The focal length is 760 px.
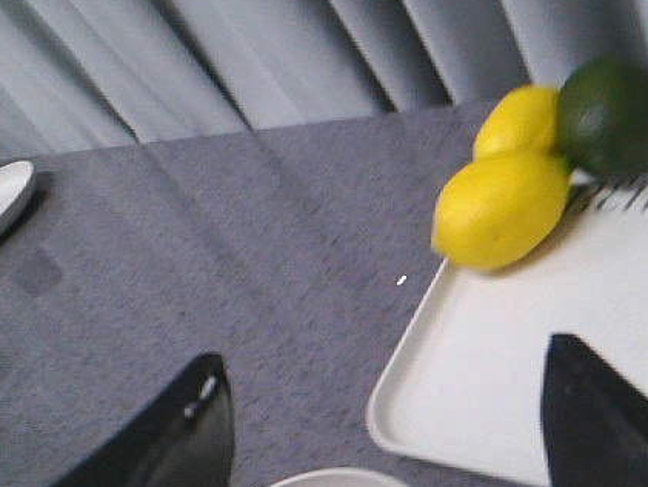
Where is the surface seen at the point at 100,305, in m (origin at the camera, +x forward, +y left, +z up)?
(0.704, 0.199, -0.055)

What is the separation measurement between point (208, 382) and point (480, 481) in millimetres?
299

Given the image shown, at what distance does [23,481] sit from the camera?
570mm

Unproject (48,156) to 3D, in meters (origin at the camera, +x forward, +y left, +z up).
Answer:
(1.115, 0.393, 0.126)

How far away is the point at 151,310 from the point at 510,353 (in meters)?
0.340

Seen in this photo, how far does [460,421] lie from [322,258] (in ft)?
0.683

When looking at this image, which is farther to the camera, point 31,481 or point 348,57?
point 348,57

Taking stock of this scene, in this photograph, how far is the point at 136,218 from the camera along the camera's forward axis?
803 mm

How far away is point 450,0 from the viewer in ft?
1.937

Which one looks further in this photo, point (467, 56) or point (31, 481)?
point (467, 56)

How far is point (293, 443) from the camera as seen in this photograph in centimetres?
45.1

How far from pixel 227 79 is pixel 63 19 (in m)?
0.191

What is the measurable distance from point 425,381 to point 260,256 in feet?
0.757

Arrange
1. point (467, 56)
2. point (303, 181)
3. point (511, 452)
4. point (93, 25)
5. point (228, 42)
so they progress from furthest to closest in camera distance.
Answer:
1. point (93, 25)
2. point (228, 42)
3. point (303, 181)
4. point (467, 56)
5. point (511, 452)

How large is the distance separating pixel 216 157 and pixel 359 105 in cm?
17.8

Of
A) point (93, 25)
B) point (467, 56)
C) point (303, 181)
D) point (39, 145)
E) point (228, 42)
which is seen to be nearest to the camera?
point (467, 56)

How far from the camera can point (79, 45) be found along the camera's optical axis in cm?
84.9

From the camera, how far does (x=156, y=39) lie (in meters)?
0.785

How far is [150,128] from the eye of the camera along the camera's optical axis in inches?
36.26

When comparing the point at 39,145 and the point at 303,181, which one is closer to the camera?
the point at 303,181

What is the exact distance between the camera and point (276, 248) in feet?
2.027

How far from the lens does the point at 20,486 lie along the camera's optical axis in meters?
0.568

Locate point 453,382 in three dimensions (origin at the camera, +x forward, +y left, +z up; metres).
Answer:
(0.419, -0.071, -0.076)
